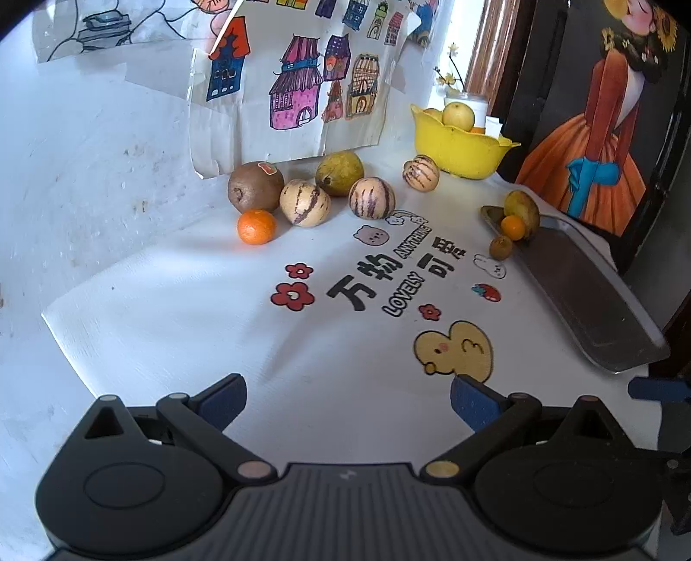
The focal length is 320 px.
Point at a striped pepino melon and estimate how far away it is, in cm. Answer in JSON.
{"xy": [370, 197], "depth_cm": 32.1}
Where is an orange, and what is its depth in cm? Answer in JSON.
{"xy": [255, 225], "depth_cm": 25.6}
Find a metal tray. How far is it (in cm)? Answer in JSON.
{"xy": [610, 326], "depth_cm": 28.0}
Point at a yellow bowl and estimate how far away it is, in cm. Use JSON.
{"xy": [459, 152], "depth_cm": 48.9}
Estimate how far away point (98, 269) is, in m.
0.201
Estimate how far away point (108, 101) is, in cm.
14.5
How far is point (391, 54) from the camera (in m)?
0.389
